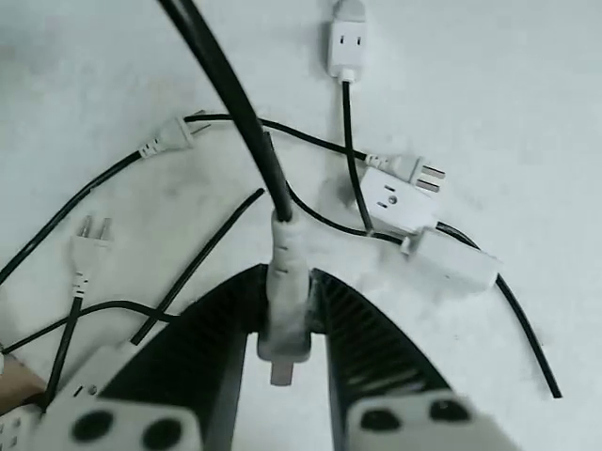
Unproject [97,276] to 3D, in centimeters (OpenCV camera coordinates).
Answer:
(-13.8, 3.3, 27.7)

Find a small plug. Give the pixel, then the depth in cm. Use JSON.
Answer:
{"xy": [89, 241], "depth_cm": 27.9}

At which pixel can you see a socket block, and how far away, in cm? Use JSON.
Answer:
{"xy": [392, 202], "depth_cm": 26.7}

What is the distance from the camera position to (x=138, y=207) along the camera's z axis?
0.288m

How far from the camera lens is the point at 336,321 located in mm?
111

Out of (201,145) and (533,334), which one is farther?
(201,145)

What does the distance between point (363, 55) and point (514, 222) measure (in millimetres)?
153

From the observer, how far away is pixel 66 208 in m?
0.283

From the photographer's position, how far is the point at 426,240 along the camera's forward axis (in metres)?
0.255

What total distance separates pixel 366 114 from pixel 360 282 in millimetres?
119

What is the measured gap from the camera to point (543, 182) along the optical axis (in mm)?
289

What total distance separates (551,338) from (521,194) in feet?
0.312

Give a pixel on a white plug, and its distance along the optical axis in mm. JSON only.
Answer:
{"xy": [286, 309], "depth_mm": 119}

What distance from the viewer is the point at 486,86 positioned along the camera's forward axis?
30.5 cm

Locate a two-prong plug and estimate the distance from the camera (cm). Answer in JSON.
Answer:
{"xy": [410, 171], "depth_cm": 27.9}

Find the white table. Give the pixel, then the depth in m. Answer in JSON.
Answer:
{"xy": [528, 93], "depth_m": 0.304}

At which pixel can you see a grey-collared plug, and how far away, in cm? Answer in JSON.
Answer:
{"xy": [166, 139], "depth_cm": 28.9}

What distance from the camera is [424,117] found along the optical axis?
30.1 centimetres

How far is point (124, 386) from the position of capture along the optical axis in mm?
83

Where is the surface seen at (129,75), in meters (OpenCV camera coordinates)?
(-0.131, -0.109, 0.309)

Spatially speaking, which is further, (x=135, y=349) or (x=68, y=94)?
(x=68, y=94)

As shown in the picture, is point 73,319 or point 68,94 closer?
point 73,319
